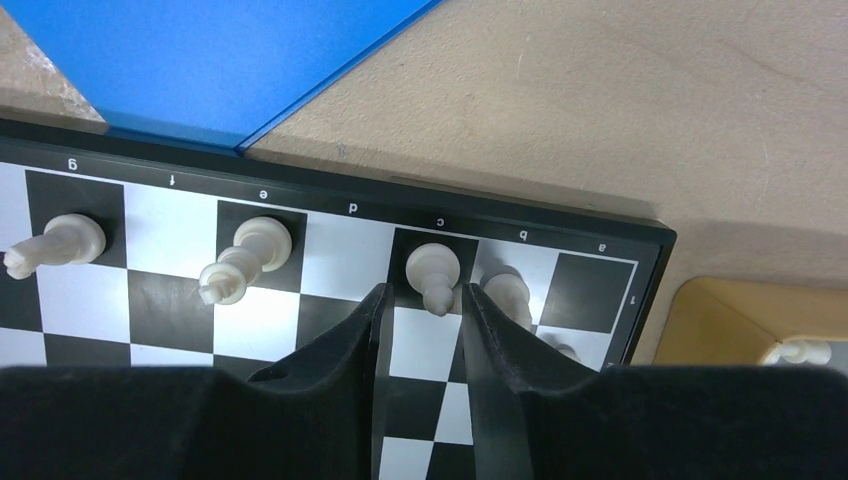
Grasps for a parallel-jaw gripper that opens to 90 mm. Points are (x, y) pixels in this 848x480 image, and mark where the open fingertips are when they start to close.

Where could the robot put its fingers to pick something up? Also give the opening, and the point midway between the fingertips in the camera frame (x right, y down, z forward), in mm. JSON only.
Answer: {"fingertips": [[211, 212], [297, 284]], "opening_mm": 35, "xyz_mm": [-58, 1, 142]}

